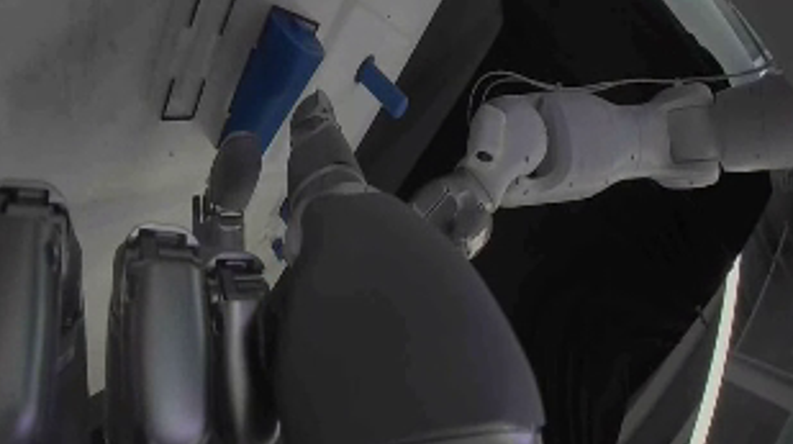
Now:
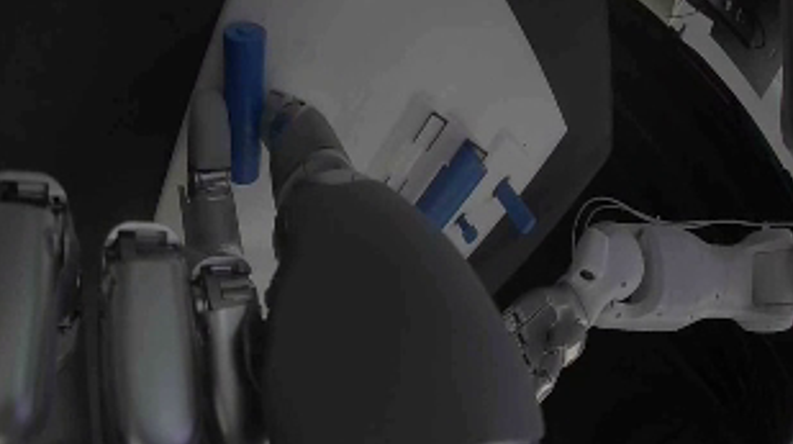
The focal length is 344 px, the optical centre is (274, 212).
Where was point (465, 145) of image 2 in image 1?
[274, 14]
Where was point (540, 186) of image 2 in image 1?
[420, 68]
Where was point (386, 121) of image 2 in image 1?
[149, 7]
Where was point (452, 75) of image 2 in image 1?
out of view
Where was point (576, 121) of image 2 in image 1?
out of view
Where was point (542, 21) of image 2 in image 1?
out of view
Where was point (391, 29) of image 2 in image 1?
out of view
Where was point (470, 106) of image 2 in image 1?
out of view
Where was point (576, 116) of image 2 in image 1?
out of view
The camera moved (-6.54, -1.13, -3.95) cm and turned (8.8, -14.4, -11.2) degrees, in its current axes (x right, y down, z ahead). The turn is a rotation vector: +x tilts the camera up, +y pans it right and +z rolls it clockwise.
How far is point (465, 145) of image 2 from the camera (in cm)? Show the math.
In image 1: (274, 14)
Lens distortion: too large to triangulate
Depth ~ 18.7 cm
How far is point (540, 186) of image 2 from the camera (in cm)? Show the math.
In image 1: (420, 68)
Lens distortion: too large to triangulate
Depth ~ 37.8 cm
